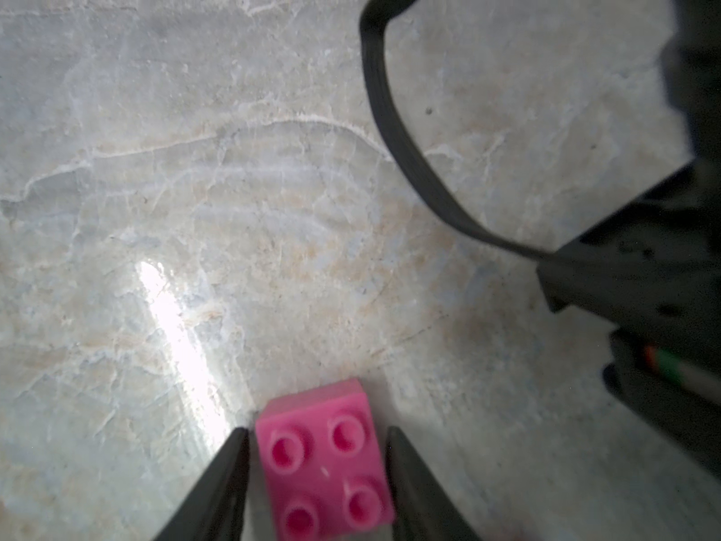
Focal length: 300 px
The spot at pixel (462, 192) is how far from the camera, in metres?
~0.115 m
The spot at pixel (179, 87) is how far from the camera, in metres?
~0.108 m
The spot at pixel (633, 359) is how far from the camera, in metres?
~0.071 m
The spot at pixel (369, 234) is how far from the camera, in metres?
~0.109 m
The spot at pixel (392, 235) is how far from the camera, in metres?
~0.110 m
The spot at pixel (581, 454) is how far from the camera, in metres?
~0.108 m
